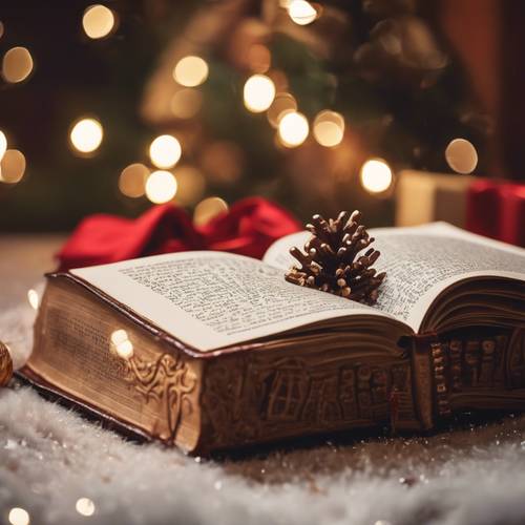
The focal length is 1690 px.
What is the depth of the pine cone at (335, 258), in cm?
85.1
